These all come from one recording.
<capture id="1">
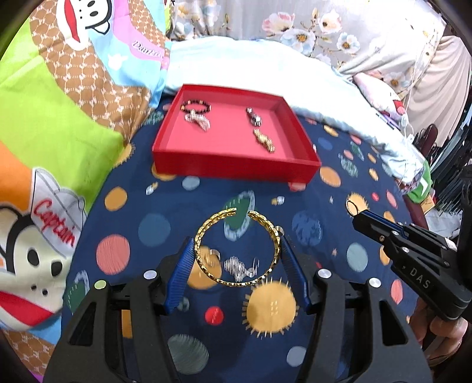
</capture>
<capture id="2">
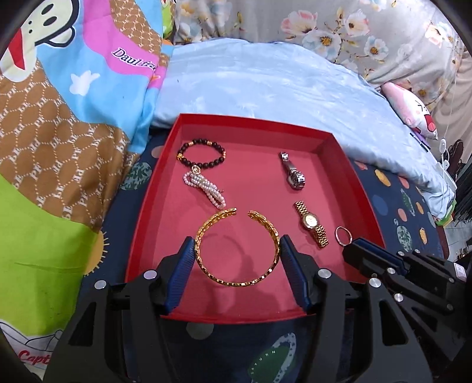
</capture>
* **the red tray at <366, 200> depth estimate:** 179 millimeters
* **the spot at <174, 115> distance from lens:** 252 millimeters
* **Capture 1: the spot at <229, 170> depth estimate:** 251 millimeters
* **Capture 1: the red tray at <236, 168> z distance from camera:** 248 millimeters
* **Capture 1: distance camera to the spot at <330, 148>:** 382 millimeters
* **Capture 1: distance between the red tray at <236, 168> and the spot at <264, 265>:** 132 millimeters
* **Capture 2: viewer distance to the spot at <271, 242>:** 188 millimeters
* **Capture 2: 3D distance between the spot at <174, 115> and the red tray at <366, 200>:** 294 millimeters
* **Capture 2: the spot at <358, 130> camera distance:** 322 millimeters
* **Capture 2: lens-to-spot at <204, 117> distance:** 239 millimeters
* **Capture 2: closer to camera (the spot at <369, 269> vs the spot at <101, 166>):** The spot at <369, 269>
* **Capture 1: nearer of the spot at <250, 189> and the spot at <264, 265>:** The spot at <264, 265>
